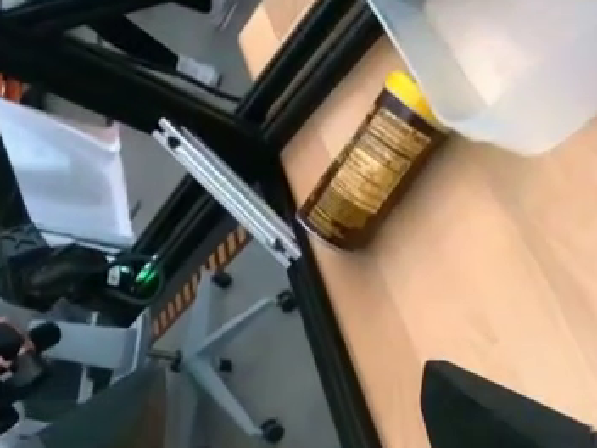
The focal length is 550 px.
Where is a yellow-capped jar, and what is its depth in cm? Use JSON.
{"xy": [368, 177], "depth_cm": 33.3}
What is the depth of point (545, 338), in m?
0.270
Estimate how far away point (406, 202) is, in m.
0.358
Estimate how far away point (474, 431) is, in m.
0.089
